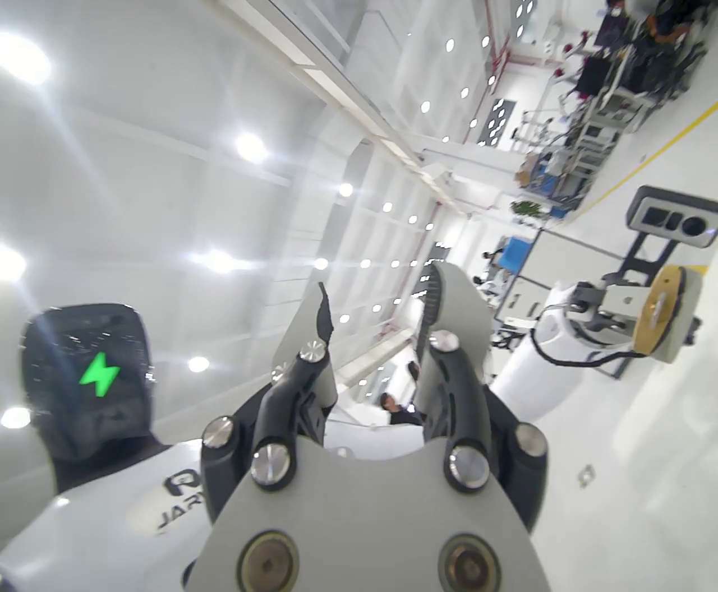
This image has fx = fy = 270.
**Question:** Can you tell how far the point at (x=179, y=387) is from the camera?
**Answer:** approx. 11.4 ft

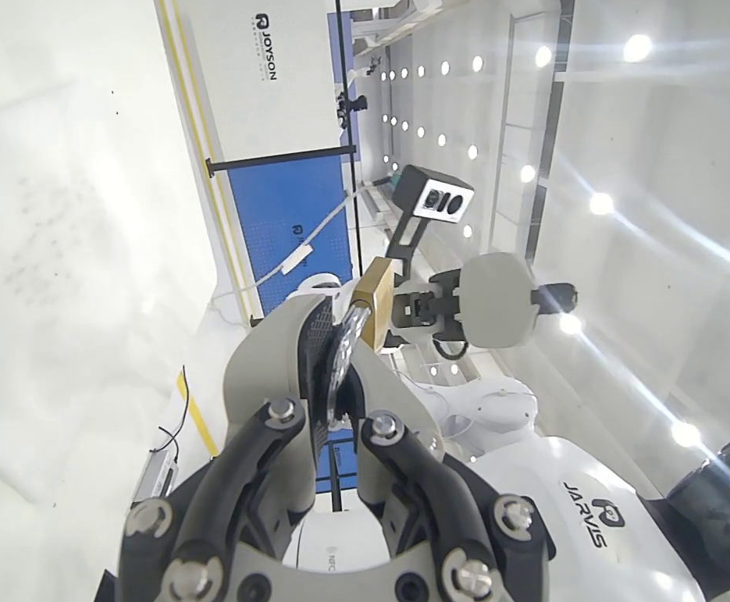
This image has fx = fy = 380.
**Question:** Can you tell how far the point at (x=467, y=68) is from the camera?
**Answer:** approx. 24.6 ft

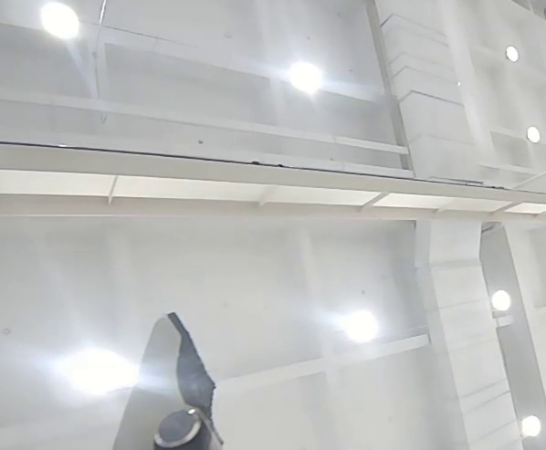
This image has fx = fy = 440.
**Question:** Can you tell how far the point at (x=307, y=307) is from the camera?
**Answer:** approx. 11.6 ft

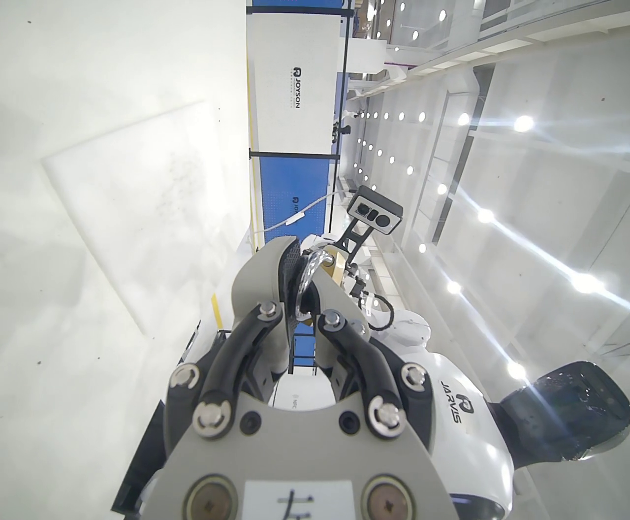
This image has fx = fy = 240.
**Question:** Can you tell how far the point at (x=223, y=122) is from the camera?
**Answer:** approx. 1.5 ft

